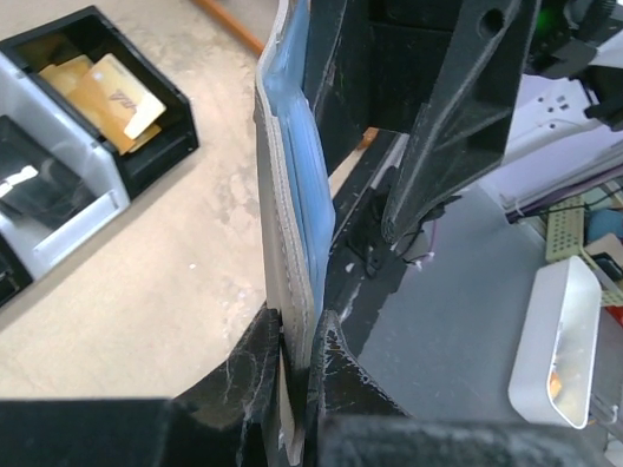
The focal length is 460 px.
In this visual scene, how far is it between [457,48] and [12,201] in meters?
0.450

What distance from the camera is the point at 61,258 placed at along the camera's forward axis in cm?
44.7

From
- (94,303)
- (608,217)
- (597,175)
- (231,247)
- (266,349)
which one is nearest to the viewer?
(266,349)

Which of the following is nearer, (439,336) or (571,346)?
(439,336)

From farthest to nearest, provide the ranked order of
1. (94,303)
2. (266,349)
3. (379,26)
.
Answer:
1. (94,303)
2. (379,26)
3. (266,349)

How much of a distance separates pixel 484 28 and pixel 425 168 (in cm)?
5.0

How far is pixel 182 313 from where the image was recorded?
1.703 ft

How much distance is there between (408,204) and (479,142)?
0.193ft

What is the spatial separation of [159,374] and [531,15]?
0.461 metres

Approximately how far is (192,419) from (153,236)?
1.717 ft

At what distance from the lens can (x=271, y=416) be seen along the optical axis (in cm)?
7.0

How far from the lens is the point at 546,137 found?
21.33 inches

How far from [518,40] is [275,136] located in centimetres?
10.7

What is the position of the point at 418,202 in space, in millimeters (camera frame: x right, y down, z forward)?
(38, -11, 164)

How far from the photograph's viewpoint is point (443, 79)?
154 mm

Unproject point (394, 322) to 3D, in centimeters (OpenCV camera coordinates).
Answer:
(12.4, 13.2, 67.5)

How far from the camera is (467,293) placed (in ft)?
2.598

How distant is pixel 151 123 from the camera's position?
0.541 metres

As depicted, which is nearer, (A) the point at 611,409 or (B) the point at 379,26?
(B) the point at 379,26

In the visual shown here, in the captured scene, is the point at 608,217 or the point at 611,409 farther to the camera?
the point at 608,217

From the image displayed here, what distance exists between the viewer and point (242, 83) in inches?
27.25

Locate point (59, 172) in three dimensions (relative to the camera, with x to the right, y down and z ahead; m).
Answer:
(-0.262, -0.063, 0.485)

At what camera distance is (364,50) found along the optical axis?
19.5 cm
